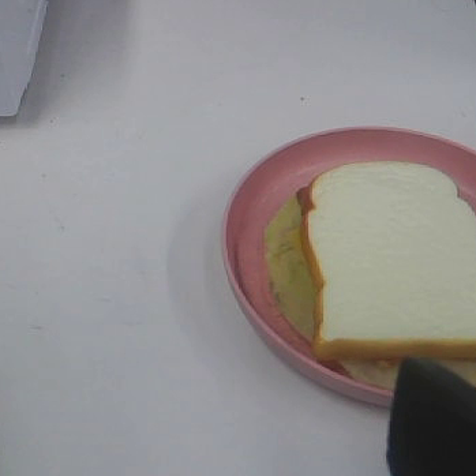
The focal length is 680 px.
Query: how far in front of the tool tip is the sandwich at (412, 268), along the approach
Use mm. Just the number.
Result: 247
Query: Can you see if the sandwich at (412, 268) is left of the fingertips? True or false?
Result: False.
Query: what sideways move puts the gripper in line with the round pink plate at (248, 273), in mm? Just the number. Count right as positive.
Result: 43
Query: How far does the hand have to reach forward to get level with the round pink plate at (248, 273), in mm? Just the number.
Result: 288
